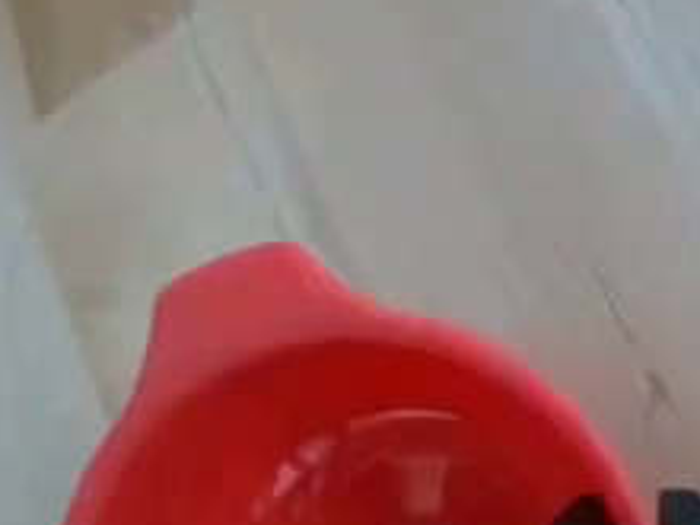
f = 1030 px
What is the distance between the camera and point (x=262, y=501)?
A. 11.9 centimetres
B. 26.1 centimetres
A

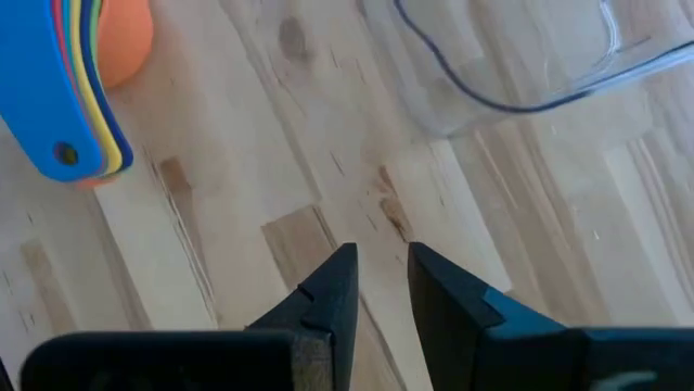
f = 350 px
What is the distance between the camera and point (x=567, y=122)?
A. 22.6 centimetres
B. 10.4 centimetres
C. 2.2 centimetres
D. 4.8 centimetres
A

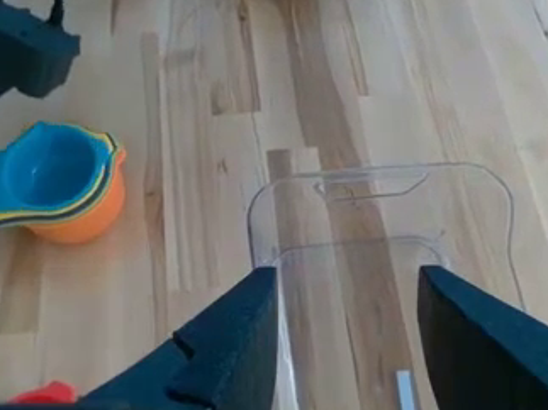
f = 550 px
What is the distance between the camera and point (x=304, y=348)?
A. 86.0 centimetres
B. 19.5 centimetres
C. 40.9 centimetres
C

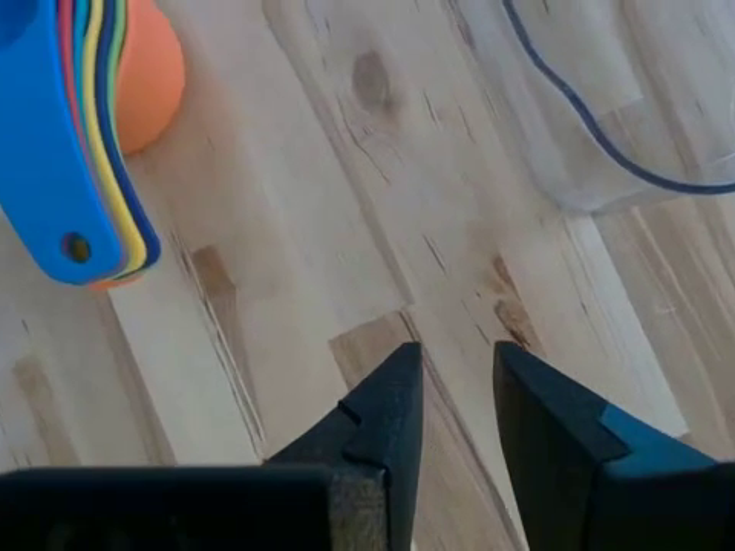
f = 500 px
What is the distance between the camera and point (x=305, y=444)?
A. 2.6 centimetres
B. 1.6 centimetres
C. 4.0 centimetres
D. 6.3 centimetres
D

